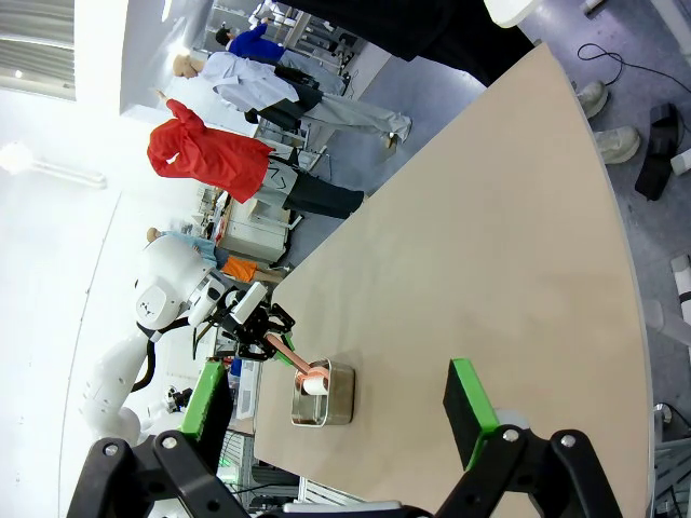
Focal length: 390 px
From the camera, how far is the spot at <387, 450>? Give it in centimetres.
approximately 54.8 cm
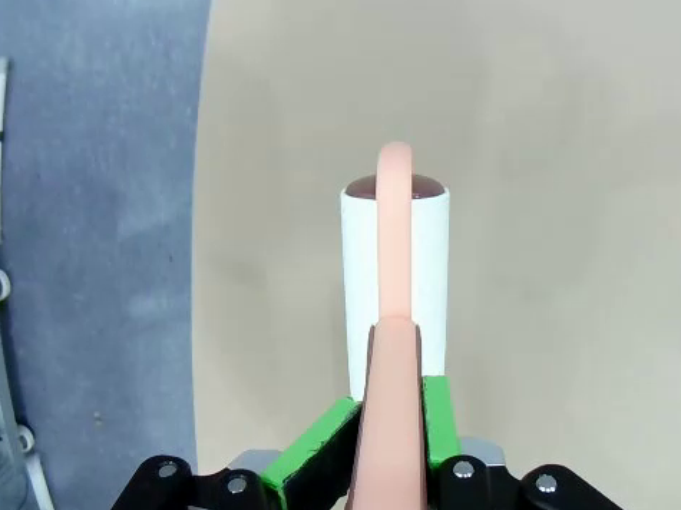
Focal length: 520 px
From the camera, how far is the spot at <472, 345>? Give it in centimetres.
approximately 33.7 cm
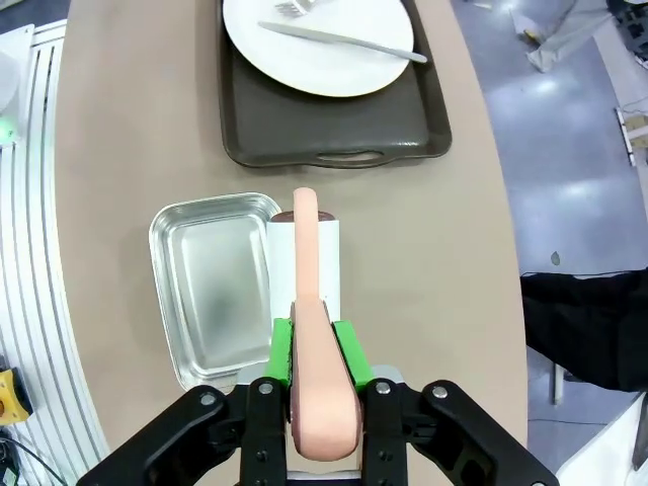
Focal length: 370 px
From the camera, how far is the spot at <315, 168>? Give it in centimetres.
approximately 41.4 cm
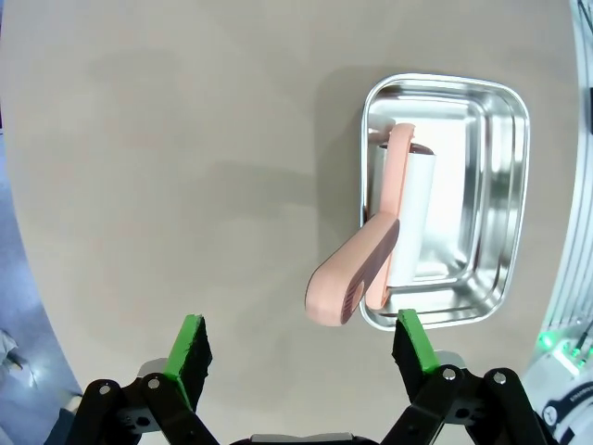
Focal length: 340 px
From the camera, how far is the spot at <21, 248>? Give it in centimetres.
approximately 119.1 cm
